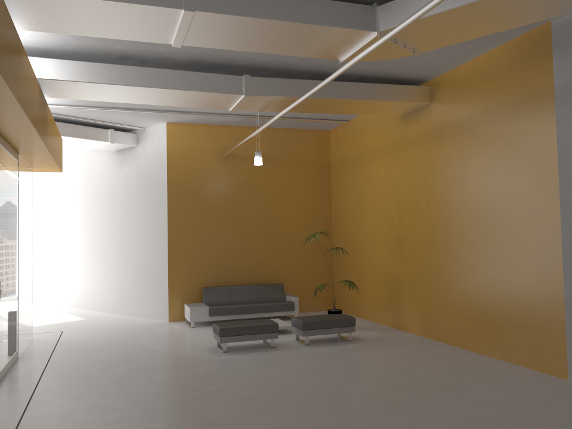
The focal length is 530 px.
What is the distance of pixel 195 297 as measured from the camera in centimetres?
1202

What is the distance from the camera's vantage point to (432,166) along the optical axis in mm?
9142

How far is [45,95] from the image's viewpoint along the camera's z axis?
26.1 feet

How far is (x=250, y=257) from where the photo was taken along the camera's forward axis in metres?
12.5

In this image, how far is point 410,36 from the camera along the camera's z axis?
6.08m

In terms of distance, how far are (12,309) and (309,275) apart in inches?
268

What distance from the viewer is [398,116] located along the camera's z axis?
10.2 m

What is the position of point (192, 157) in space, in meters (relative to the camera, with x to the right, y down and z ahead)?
(-2.15, -1.30, 12.16)

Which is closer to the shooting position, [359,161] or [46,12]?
[46,12]

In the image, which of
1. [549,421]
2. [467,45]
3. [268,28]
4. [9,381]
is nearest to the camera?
[549,421]

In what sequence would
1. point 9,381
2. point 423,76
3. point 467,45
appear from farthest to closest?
point 423,76 > point 467,45 > point 9,381

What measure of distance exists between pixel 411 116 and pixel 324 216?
4.09 meters

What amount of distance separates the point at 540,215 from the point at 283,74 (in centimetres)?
444

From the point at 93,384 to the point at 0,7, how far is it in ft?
14.9

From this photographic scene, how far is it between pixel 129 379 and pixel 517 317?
17.4 feet

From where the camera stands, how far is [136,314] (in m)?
12.6

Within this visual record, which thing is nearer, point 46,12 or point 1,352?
point 46,12

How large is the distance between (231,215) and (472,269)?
5.97 m

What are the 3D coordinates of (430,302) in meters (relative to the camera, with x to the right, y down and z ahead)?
(2.52, 1.53, 9.24)

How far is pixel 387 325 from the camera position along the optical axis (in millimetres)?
10658

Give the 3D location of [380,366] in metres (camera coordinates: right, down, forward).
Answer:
(1.32, 2.12, 7.39)

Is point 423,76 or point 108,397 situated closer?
point 108,397

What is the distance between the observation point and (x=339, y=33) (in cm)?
596
